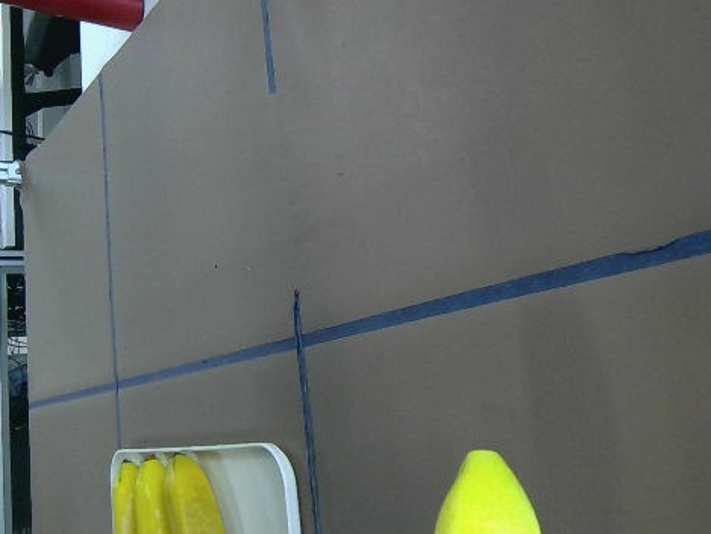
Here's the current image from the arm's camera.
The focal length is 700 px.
**Calculate the distance from pixel <444, 65> to pixel <655, 140>. In meters, please. Number only.**
0.151

**Estimate the camera's range to pixel <43, 399>. In meters, please. Number only.**
1.098

**Estimate, in the real 3D scene, the distance from pixel <467, 44> to pixel <679, 59>. In meters, please. Number only.**
0.136

**Tell me the distance between the camera and pixel <655, 140>. In meters, please. Number only.**
0.311

**Is it pixel <679, 59> or pixel <467, 44> that's farther from the camera?**
pixel <467, 44>

**Is pixel <637, 81> nearer the camera than pixel <444, 65>, or is it the reverse?**
pixel <637, 81>

**How far from the camera would you say pixel <693, 425> is, in meters? Number only.**
0.299

